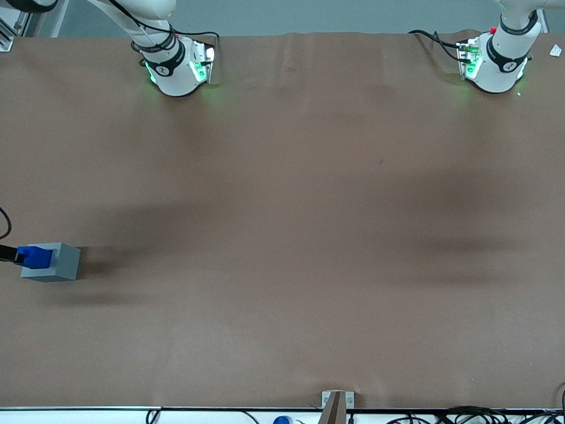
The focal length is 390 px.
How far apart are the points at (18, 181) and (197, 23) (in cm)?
169.7
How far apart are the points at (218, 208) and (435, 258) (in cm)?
64.9
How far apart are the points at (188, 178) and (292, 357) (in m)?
0.617
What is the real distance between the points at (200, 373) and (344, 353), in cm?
37.3
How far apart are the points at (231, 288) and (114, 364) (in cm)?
34.7
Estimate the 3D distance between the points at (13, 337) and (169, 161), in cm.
62.3
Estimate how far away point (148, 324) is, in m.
1.039
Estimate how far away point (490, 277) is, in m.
1.062
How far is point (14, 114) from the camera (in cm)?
128.3
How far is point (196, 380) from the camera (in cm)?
98.8
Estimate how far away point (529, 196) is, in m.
1.147
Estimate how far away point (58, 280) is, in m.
1.056
